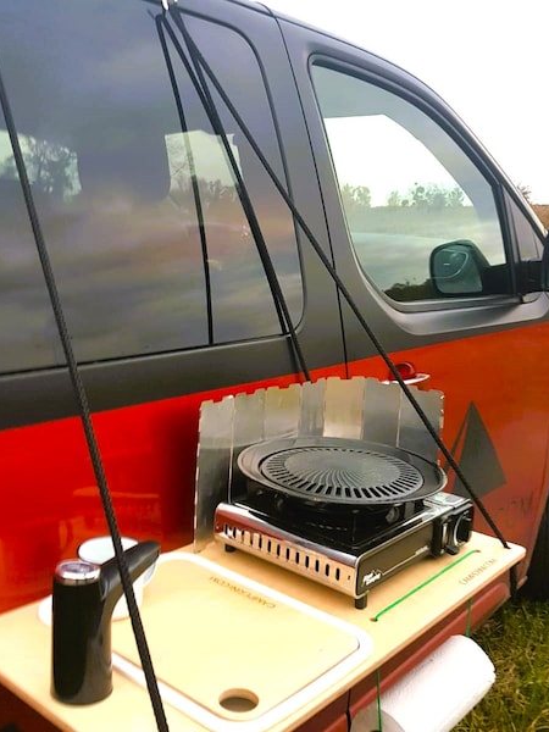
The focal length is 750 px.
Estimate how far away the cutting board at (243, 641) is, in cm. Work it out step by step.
Endpoints: (158, 559), (370, 653)
True size ≈ 32.1 cm
Size in the image = √((370 − 158)² + (653 − 559)²) = 232 px
Depth = focal length × true size / size in the image = 750 × 32.1 / 232 = 103.8 cm
